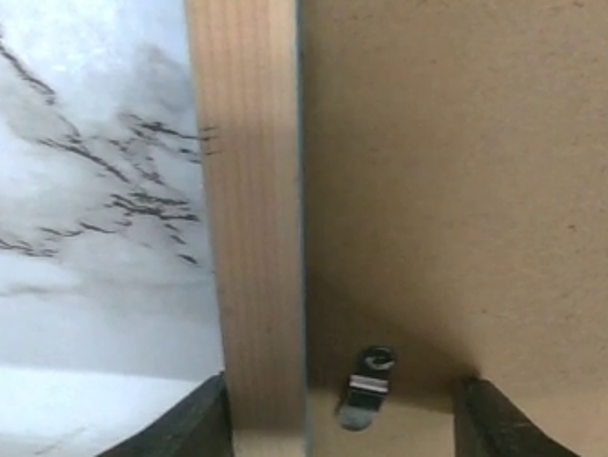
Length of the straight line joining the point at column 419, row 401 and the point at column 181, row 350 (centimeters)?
5.2 centimeters
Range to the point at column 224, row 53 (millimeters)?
100 millimeters
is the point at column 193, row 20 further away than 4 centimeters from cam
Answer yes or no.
yes
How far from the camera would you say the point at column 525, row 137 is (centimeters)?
11.9 centimeters
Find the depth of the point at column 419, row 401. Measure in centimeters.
14.9 centimeters
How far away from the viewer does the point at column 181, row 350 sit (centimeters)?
15.2 centimeters
